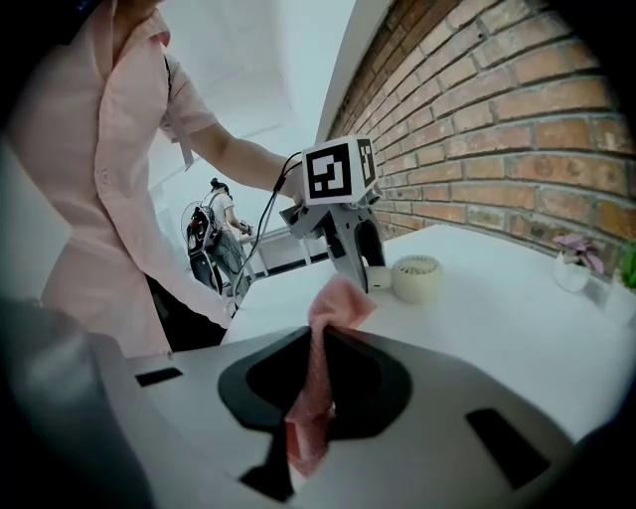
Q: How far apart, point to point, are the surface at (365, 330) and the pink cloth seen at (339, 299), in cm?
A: 7.3 cm
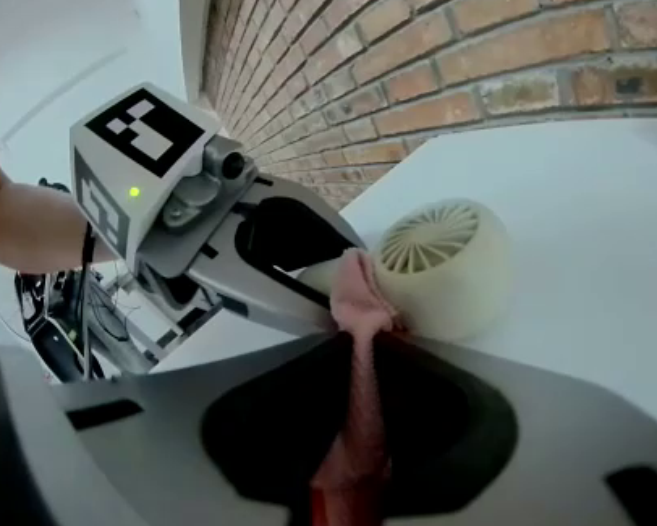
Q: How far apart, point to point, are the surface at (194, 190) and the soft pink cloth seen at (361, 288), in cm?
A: 10.8 cm
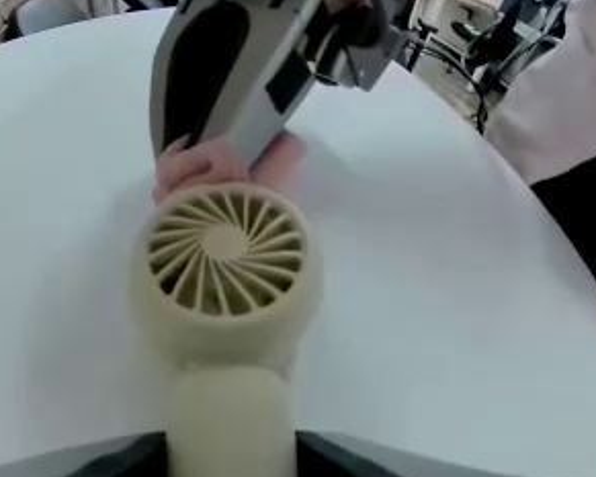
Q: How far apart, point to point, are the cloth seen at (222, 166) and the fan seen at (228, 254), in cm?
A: 5.3 cm
